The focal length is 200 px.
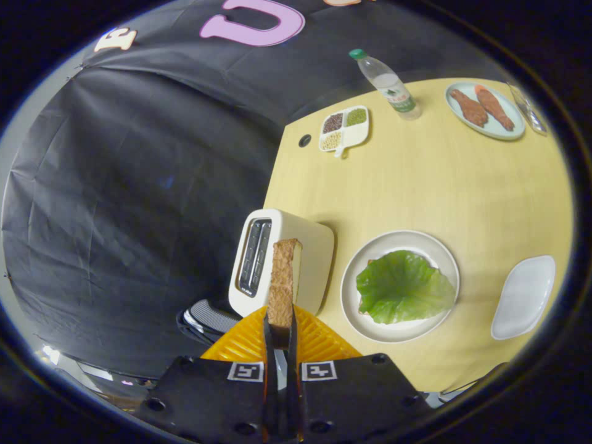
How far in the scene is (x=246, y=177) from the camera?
0.844 metres

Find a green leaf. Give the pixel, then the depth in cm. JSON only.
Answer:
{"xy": [403, 287], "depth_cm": 28.2}

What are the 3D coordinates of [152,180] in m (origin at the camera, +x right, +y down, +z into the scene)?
(-0.533, -0.185, 0.608)

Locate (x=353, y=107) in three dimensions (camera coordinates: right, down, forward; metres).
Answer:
(0.174, -0.386, 0.488)

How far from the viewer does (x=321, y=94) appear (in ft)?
2.138

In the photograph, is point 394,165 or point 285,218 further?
point 394,165

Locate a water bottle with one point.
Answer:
(389,83)

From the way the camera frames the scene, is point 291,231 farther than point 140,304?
No

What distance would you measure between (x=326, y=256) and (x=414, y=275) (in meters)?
0.180

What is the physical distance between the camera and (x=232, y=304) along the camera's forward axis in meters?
0.351

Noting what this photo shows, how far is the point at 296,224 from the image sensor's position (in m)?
0.342

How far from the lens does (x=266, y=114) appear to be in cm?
78.1

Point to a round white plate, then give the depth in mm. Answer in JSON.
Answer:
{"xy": [377, 246], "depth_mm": 341}

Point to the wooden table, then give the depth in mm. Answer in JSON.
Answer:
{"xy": [419, 179], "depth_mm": 331}

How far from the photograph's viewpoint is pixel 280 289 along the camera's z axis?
12.3 centimetres

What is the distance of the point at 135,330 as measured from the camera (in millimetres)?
561

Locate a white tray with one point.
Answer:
(525, 296)

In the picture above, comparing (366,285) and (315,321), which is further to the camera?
(366,285)

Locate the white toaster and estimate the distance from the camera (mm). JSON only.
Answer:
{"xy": [309, 246], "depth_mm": 361}

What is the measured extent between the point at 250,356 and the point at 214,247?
798mm

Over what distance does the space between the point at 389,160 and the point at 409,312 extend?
1.131 ft

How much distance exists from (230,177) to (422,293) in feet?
2.636

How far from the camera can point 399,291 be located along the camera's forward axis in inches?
11.12
